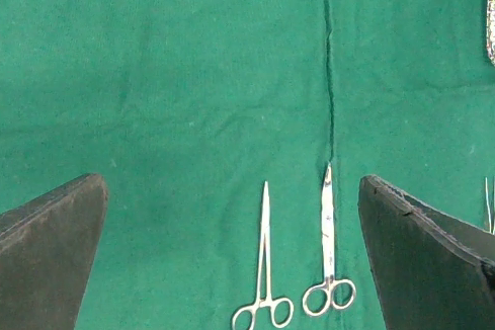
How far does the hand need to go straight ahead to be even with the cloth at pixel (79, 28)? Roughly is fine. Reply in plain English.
Looks like 14 centimeters.
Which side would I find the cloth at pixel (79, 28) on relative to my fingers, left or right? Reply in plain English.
Left, as far as I can tell.
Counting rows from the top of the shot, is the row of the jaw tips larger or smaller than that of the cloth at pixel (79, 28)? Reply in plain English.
The row number is larger for the jaw tips.
